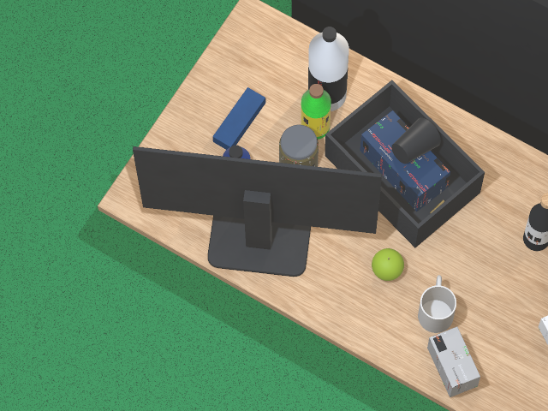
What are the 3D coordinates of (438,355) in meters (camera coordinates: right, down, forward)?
(0.353, 0.321, 4.383)

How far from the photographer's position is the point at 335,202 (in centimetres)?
431.2

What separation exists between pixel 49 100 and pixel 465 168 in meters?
1.49

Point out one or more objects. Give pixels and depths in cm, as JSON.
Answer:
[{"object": "box", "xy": [453, 361], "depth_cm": 437.8}]

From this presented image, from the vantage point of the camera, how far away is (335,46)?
4.43 m

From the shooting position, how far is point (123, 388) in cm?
528.4

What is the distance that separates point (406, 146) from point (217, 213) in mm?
438

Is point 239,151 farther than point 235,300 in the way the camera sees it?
No

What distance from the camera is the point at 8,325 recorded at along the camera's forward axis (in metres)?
5.35

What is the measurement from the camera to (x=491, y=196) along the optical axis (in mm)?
4599

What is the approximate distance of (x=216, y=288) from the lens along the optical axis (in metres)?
5.38

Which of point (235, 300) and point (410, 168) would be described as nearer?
point (410, 168)

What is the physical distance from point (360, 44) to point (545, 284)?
102.0 centimetres

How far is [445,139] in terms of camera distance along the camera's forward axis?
452.9 cm

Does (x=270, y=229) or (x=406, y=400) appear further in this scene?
(x=406, y=400)

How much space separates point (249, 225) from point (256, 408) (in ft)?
3.16

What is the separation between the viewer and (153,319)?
17.563 ft

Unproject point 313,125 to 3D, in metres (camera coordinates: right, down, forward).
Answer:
(0.089, -0.179, 4.583)
